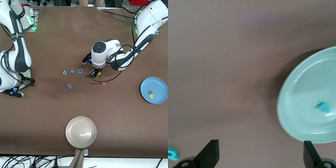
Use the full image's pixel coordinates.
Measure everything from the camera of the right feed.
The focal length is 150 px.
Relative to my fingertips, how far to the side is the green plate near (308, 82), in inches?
Maybe 3.0 inches right.
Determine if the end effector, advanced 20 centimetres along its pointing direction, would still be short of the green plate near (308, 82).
nope
